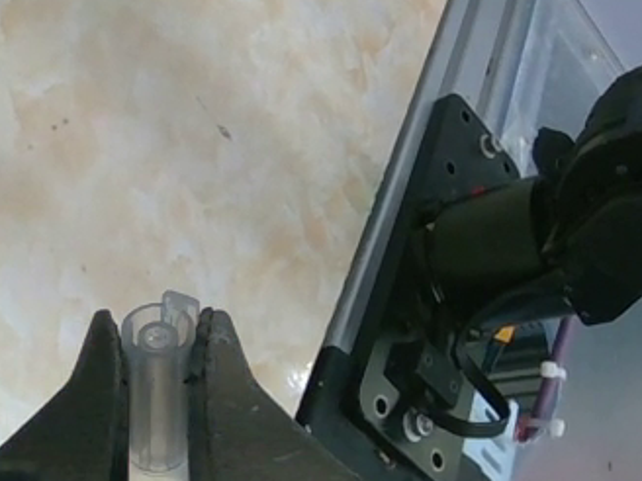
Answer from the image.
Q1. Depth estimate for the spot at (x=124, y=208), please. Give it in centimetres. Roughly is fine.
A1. approximately 29 centimetres

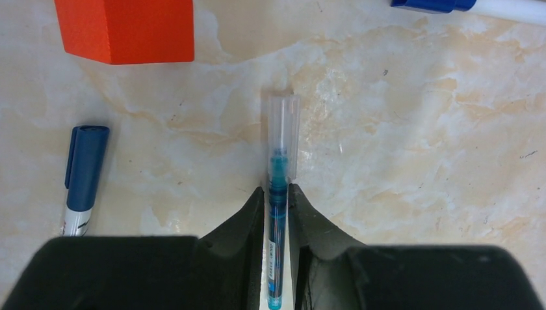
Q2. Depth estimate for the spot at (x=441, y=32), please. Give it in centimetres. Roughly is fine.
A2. approximately 13 centimetres

